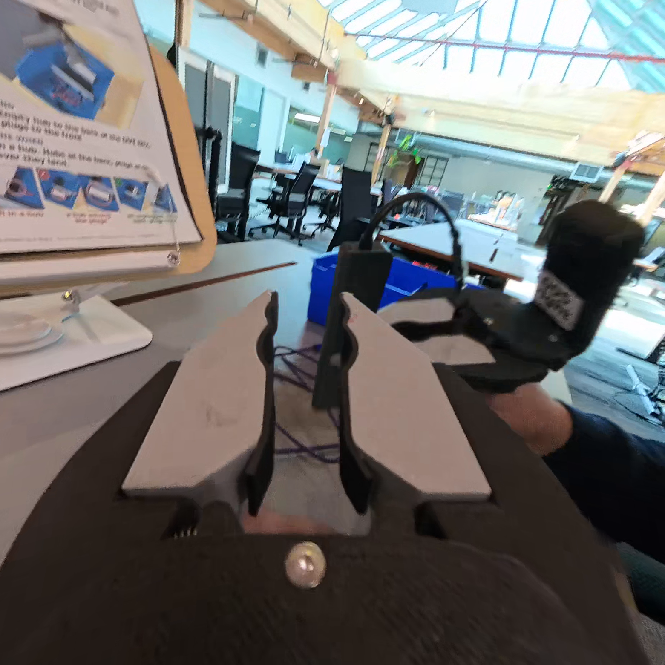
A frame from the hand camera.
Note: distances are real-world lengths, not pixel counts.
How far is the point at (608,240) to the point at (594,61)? The estimated distance from the point at (594,61) to the point at (608,240) is 720.8 cm.
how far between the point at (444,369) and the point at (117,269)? distance from the point at (444,369) to the point at (117,269) is roughly 27.8 cm
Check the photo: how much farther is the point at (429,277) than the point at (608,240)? Seen from the camera, the point at (429,277) lies further off than the point at (608,240) by about 44.9 cm.
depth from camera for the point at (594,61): Looking through the camera, the point at (594,61) is about 513.0 cm away.
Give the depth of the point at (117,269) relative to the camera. The point at (117,269) lies at roughly 26.9 cm from the camera.
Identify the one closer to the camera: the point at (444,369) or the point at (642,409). Checking the point at (444,369) against the point at (642,409), the one with less depth is the point at (444,369).
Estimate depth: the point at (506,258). The point at (506,258) sits 218.3 cm from the camera.
